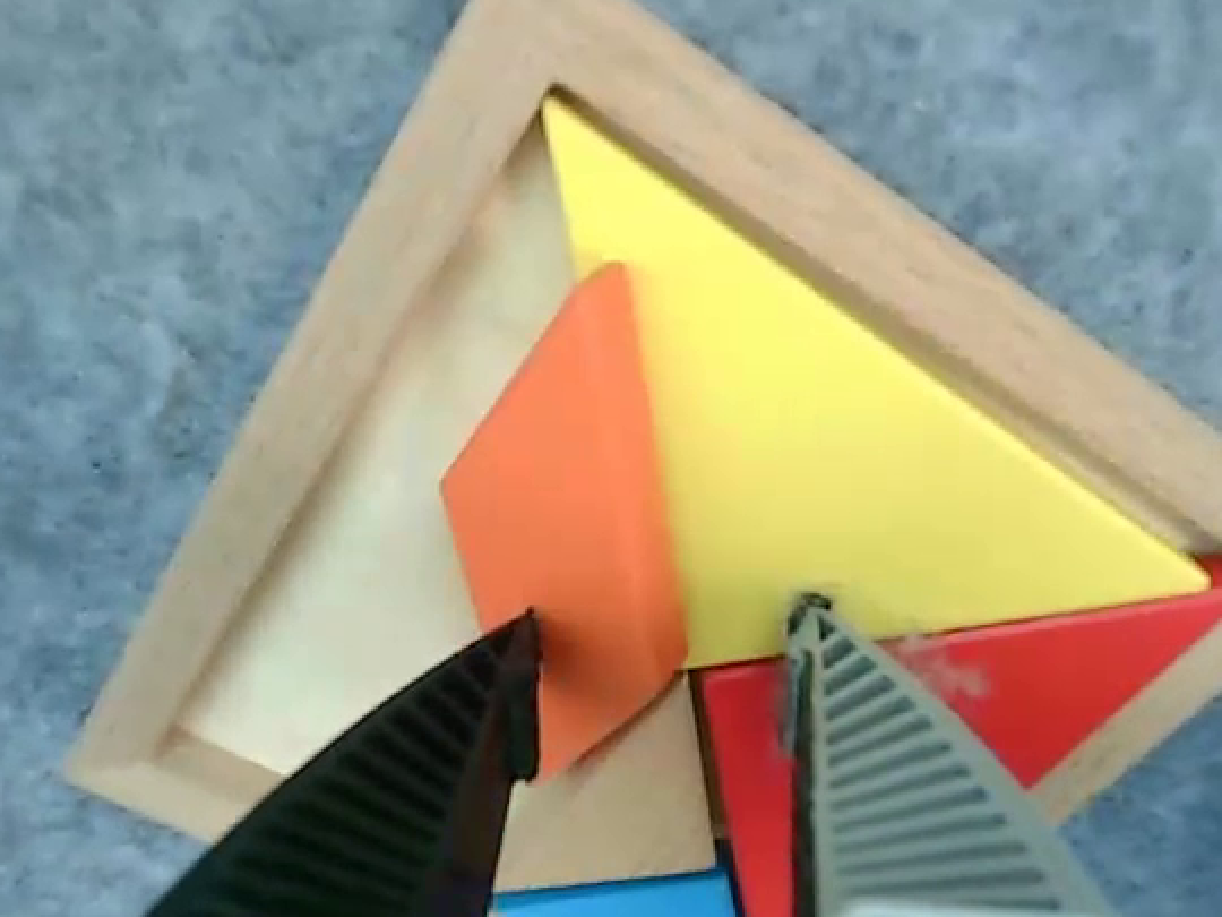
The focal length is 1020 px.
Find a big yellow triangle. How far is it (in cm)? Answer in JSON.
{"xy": [847, 451], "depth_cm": 11.2}
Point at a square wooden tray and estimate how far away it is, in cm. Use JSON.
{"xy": [347, 338], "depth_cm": 10.8}
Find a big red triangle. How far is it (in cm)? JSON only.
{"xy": [1005, 675], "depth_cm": 12.4}
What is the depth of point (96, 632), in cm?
13.2
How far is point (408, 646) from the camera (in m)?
0.131
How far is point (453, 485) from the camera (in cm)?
12.0
